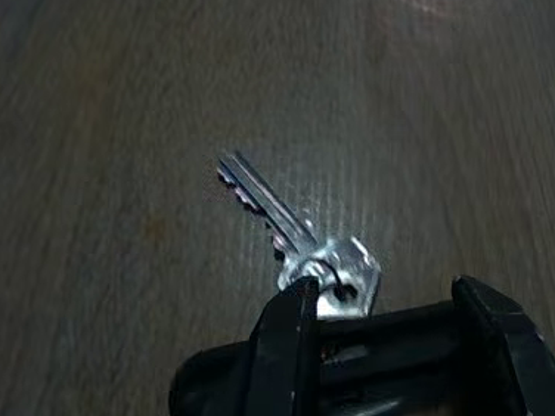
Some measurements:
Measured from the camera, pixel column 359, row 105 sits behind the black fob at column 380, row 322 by 4 cm.
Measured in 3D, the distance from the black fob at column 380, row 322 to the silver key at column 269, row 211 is 4 cm.
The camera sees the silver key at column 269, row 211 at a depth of 15 cm.
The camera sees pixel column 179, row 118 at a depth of 17 cm.
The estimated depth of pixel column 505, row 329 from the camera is 8 cm.
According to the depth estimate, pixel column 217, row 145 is 16 cm from the camera.
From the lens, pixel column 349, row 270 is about 13 cm away.
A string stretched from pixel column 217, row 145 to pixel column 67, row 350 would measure 6 cm.
